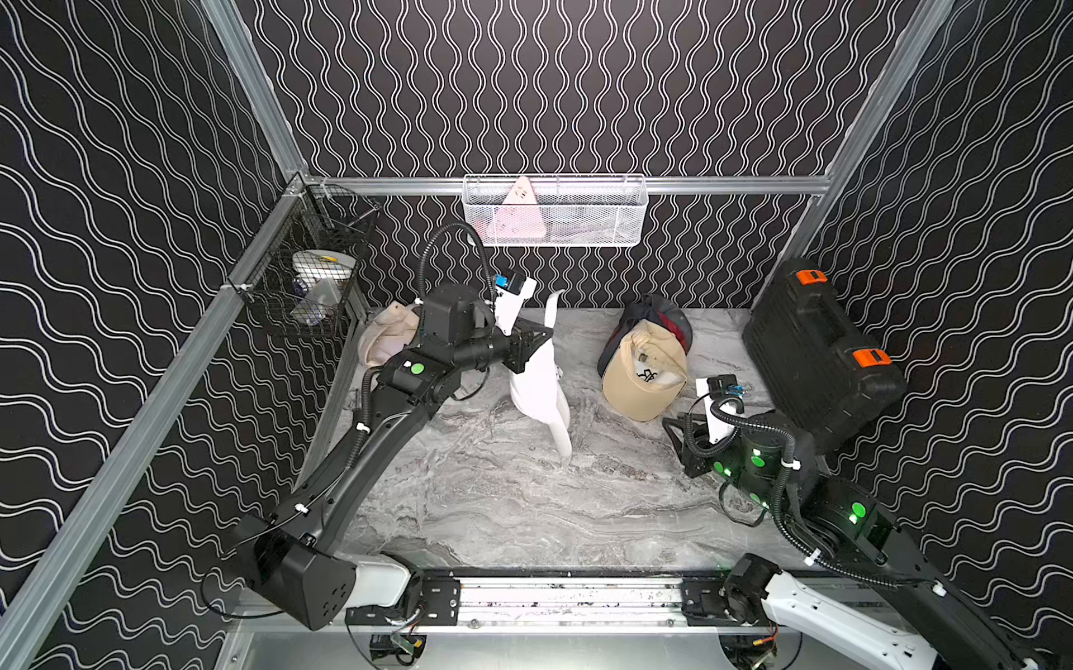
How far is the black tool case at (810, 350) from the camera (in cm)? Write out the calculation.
Edges: (766, 379), (854, 321)
Real size ≈ 24.5 cm
Size in pixels = √((854 - 766)² + (379 - 321)²) = 105 px
Focal length ≈ 420 px
Distance from the camera = focal length · real size / size in pixels = 420 · 24.5 / 105 = 98.0 cm
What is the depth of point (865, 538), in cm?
43.7
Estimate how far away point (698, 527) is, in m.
0.85
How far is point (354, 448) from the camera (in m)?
0.45
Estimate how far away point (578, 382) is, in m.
1.07
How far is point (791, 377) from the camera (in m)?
0.94
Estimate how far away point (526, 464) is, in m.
0.93
